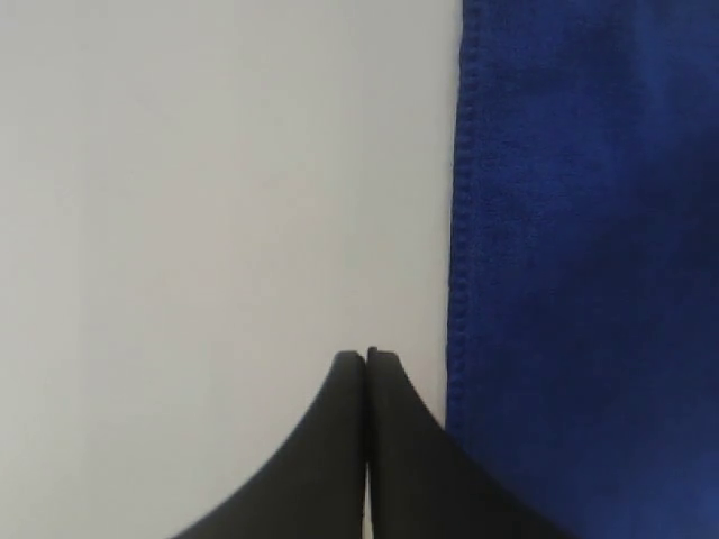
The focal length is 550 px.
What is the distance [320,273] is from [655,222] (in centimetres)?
11.4

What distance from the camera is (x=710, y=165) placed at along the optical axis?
18.9 centimetres

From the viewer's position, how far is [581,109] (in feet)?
0.604

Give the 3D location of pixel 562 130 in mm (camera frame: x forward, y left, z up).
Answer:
(184, -68, 38)

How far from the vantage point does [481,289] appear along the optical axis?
0.184m

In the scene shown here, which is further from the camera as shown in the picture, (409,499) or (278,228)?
(278,228)

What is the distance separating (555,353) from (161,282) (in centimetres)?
12.9

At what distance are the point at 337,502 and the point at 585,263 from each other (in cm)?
14.6

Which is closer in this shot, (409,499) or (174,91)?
(409,499)

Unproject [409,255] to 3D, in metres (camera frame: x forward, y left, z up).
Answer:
(0.180, -0.017, -0.004)

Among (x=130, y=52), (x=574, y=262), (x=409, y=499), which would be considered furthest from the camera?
(x=574, y=262)

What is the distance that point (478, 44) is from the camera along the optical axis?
181 mm

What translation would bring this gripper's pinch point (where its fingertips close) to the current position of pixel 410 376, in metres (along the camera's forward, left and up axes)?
(0.063, -0.016, -0.012)

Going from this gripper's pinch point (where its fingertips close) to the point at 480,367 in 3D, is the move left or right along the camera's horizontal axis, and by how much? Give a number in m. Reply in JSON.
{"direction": "right", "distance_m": 0.039}

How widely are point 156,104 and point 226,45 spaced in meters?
0.026

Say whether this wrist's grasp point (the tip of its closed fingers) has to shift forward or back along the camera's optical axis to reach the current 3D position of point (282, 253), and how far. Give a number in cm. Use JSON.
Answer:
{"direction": "forward", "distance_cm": 4.8}

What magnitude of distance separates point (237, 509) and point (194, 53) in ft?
0.428

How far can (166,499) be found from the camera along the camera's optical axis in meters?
0.160

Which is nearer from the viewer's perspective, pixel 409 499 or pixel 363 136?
pixel 409 499

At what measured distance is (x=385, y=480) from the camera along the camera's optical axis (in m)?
0.071

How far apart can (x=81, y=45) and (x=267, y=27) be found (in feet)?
0.166

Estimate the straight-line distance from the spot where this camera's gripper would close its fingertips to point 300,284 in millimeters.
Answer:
57

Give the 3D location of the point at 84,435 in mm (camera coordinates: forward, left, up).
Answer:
(153, 75, -52)

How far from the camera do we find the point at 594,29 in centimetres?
18.3

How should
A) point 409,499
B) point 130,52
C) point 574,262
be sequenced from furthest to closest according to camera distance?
point 574,262 → point 130,52 → point 409,499

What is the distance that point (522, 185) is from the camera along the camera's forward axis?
183 millimetres

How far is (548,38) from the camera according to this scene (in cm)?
18.2
